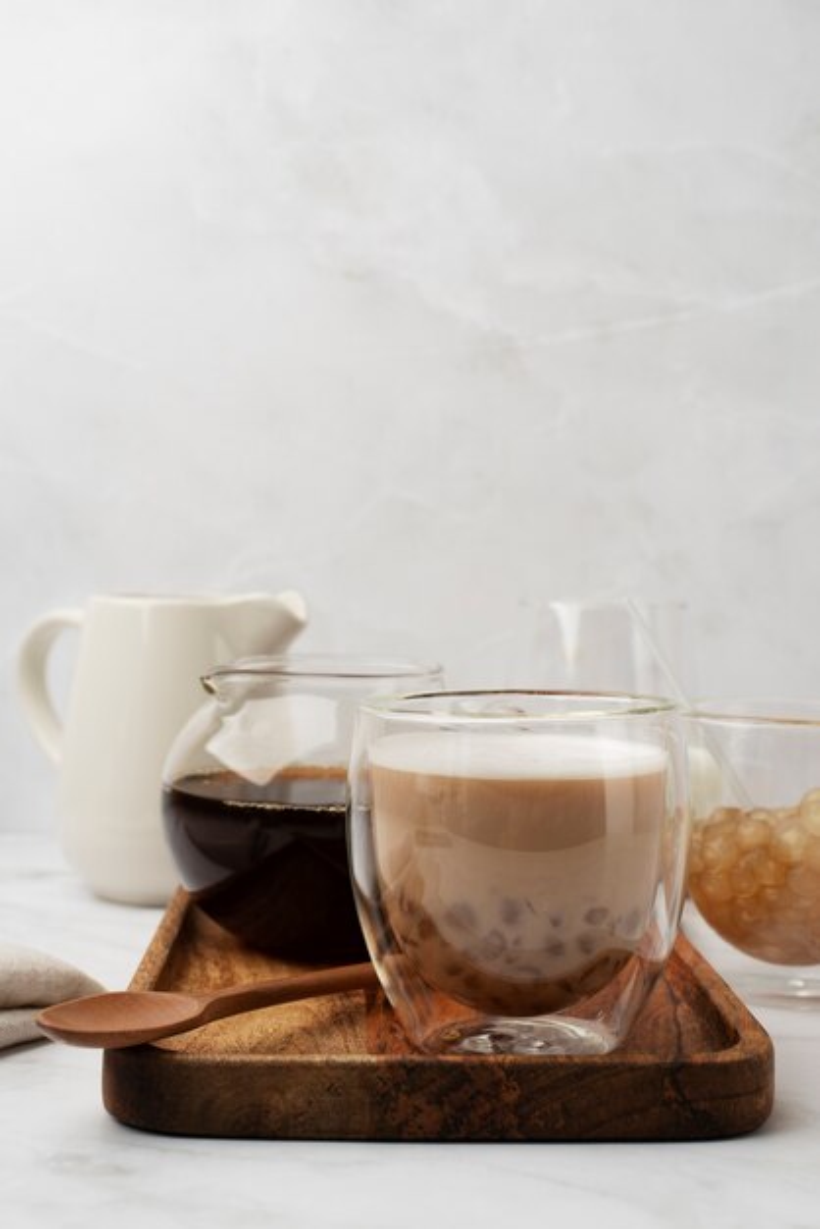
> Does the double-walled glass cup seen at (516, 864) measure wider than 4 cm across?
Yes
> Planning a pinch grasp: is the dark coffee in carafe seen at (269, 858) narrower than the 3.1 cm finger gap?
No
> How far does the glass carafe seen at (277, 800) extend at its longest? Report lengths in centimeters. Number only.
9.2
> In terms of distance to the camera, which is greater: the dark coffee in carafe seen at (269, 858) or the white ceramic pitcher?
white ceramic pitcher
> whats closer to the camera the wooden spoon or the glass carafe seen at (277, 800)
wooden spoon
